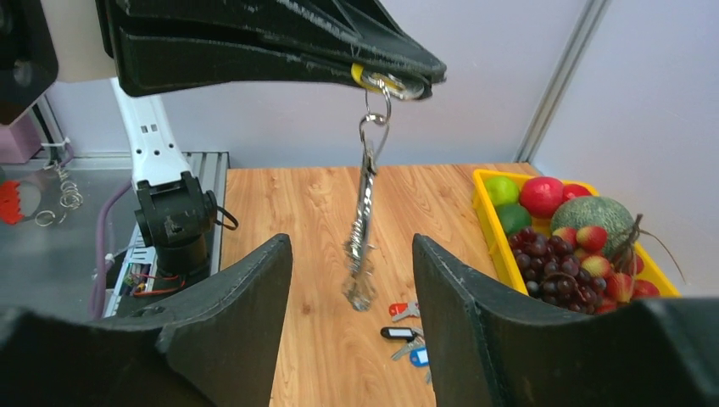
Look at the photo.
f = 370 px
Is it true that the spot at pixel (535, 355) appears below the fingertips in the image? yes
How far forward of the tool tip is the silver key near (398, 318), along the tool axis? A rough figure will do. 11 centimetres
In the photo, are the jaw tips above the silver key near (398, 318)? yes
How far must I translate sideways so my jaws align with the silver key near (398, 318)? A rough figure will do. 6 centimetres to the right
